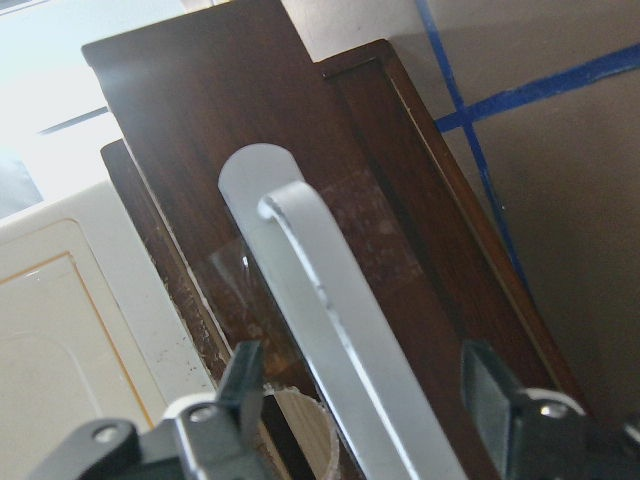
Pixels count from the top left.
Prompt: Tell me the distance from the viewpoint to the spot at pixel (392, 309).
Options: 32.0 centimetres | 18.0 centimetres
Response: 18.0 centimetres

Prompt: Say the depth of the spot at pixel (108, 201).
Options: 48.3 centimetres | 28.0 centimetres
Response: 28.0 centimetres

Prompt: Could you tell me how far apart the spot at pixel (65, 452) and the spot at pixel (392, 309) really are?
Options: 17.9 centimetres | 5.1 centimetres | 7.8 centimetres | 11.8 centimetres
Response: 11.8 centimetres

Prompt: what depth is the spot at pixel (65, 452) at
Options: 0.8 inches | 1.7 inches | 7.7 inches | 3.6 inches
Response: 3.6 inches

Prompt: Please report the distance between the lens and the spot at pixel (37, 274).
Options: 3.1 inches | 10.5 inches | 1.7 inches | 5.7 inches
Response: 10.5 inches

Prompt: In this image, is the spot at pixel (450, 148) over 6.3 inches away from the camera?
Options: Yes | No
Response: Yes

